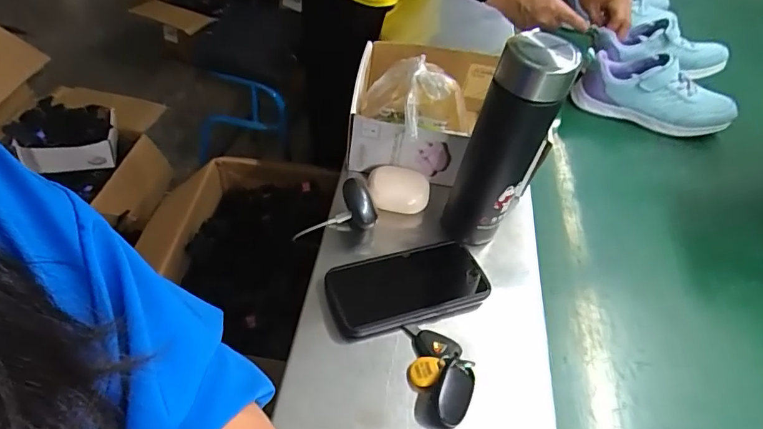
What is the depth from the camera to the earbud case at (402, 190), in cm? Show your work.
Opposite edges: (368, 189), (429, 189)
True span across the line of sight ~ 7.4 cm
Span in the image = 429 - 368 = 61 px
Focal length ~ 480 px
Depth = focal length * true span / span in the image = 480 * 7.4 / 61 = 58.2 cm
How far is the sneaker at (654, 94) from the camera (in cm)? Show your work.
Opposite edges: (582, 72), (736, 116)
True span across the line of sight ~ 24.2 cm
Span in the image = sqrt((736 - 582)**2 + (116 - 72)**2) = 160 px
Depth = focal length * true span / span in the image = 480 * 24.2 / 160 = 72.6 cm
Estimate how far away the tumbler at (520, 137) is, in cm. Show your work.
Opposite edges: (552, 33), (467, 245)
True span across the line of sight ~ 22.7 cm
Span in the image = sqrt((552 - 467)**2 + (245 - 33)**2) = 228 px
Depth = focal length * true span / span in the image = 480 * 22.7 / 228 = 47.8 cm
